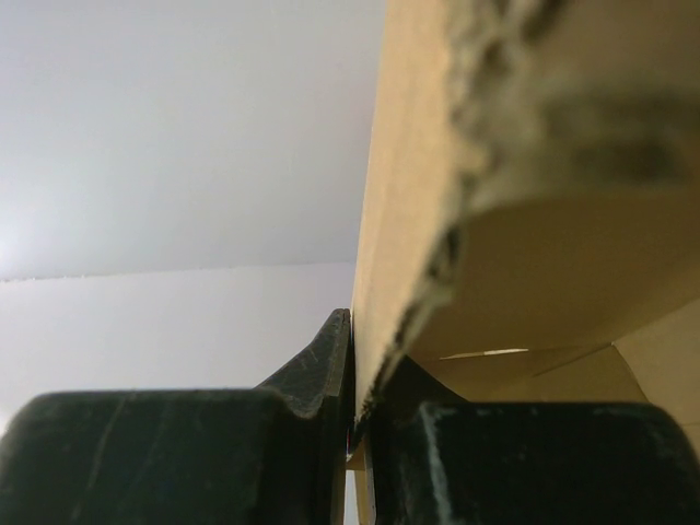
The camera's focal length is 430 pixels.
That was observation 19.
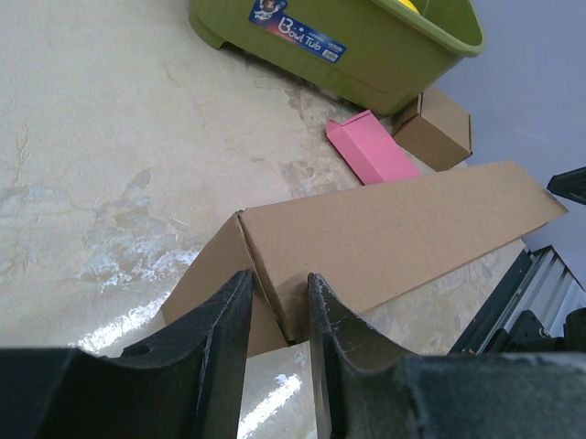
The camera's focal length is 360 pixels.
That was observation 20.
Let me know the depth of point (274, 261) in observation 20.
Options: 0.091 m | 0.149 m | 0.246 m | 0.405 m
0.149 m
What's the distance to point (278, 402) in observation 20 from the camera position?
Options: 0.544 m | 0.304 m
0.304 m
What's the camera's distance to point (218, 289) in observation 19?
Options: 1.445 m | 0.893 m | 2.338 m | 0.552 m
0.893 m
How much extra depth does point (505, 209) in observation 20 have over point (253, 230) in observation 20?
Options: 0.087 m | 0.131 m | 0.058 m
0.087 m
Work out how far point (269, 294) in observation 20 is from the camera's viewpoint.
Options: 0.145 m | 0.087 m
0.145 m
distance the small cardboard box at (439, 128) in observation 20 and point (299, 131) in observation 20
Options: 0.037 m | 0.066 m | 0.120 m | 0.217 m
0.217 m
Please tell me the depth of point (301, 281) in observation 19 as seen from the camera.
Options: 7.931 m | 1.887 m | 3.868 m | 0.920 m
0.920 m
